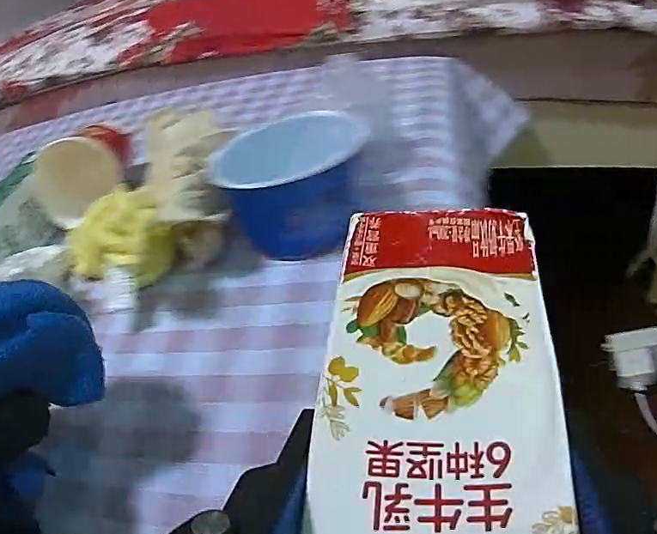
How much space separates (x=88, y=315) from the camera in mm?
283

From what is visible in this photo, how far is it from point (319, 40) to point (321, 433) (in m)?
0.545

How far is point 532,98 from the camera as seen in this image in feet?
1.877

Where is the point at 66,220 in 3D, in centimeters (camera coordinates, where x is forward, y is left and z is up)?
(36.3, 20.0, 3.6)

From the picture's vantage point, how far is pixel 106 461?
0.655 ft

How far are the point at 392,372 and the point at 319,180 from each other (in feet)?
0.507

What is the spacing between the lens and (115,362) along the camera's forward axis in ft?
0.811

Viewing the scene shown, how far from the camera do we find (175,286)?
0.931 feet

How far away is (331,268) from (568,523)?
0.199 m

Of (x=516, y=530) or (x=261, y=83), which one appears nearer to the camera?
(x=516, y=530)

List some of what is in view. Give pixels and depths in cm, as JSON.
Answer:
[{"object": "milk carton", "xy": [442, 424], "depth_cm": 9.6}]

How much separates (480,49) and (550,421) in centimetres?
54.0

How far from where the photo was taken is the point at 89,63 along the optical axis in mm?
627

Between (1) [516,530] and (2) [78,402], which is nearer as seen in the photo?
(1) [516,530]

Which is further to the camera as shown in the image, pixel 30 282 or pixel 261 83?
pixel 261 83

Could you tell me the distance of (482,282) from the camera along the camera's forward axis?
122 mm

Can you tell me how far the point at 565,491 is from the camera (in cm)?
8.0

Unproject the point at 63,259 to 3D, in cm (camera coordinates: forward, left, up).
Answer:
(31.0, 17.3, 0.6)
